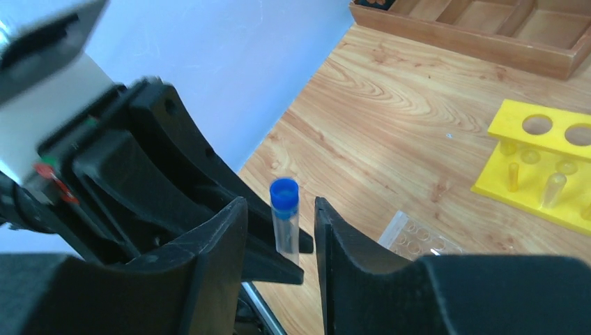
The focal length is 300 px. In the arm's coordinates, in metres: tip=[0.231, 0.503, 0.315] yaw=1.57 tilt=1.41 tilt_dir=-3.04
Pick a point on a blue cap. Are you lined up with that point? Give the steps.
Blue cap: pixel (284, 190)
Spot straight below the gripper: (414, 281)
Gap right in the picture ≈ 0.012 m (as if seen from straight overhead; perspective puts the point's pixel left of the landing spot)
Gap up in the picture ≈ 0.000 m
Picture right, in the arm's axes = (cos(yaw), sin(yaw)) = (cos(1.57), sin(1.57)) = (0.001, 1.000)
Picture up, in the arm's axes = (-sin(yaw), cos(yaw)) = (-1.000, 0.001)
Move = gap right × picture right + gap up × picture up = 0.012 × (0.001, 1.000) + 0.000 × (-1.000, 0.001) = (0.000, 0.012) m
Goal = tip + move = (0.231, 0.503) + (0.000, 0.012) = (0.231, 0.515) m
Distance to move = √(0.000² + 0.012²) = 0.012 m
Lined up (within 0.02 m)? 0.012 < 0.02, so yes
